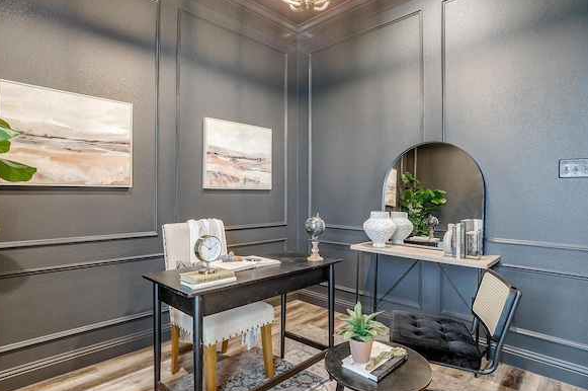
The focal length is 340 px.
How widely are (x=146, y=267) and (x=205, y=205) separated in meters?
0.78

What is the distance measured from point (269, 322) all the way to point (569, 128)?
251cm

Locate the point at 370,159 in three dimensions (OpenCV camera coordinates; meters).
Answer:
(0.80, -0.37, 3.50)

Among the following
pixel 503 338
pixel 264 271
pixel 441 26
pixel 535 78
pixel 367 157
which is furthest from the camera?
pixel 367 157

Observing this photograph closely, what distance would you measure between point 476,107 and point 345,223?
169 centimetres

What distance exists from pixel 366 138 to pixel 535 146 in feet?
4.86

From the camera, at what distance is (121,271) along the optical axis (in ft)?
8.89

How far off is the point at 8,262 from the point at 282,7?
11.1ft

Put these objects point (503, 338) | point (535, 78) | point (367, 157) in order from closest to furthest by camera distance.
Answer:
point (503, 338) → point (535, 78) → point (367, 157)

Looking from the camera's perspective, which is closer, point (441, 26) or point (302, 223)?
point (441, 26)

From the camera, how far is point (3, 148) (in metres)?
1.63

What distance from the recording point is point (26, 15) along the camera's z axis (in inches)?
89.2

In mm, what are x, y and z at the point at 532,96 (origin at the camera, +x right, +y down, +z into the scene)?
(1794, -741, 2519)

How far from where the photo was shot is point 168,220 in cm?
300

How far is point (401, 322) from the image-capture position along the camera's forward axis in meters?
2.17

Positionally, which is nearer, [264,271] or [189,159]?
[264,271]

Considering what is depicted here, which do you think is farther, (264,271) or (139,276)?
(139,276)

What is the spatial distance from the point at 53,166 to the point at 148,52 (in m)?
1.21

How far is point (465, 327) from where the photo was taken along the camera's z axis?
83.7 inches

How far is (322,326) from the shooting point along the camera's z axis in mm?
3317

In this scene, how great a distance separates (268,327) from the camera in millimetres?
2348

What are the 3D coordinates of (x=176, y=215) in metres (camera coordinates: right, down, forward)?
(-1.06, 0.18, 3.05)

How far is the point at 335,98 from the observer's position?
381cm
